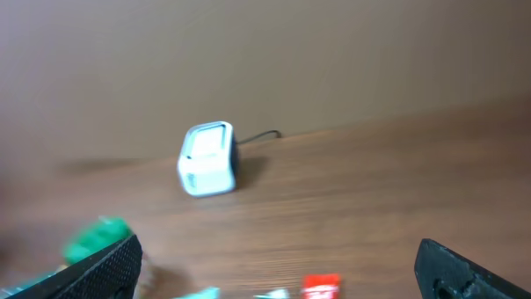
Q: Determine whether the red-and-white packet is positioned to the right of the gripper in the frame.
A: yes
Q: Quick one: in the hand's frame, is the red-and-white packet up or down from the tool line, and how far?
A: down: 16.7 cm
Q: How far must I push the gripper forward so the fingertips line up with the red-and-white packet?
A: 12.4 cm
